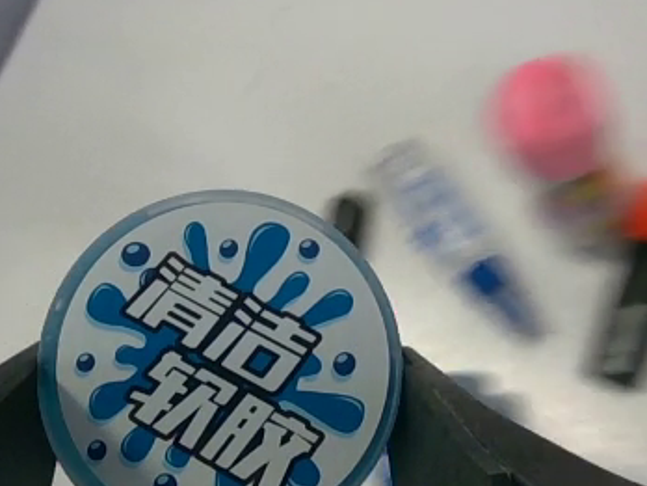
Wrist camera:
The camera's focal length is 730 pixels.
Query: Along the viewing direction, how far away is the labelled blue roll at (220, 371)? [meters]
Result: 0.118 m
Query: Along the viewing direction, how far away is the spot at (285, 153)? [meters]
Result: 0.497 m
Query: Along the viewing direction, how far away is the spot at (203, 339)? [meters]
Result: 0.119 m
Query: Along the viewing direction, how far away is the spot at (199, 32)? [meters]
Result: 0.575 m
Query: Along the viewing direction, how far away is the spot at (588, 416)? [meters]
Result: 0.363 m
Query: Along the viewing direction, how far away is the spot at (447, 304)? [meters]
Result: 0.413 m
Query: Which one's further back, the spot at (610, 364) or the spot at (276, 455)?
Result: the spot at (610, 364)
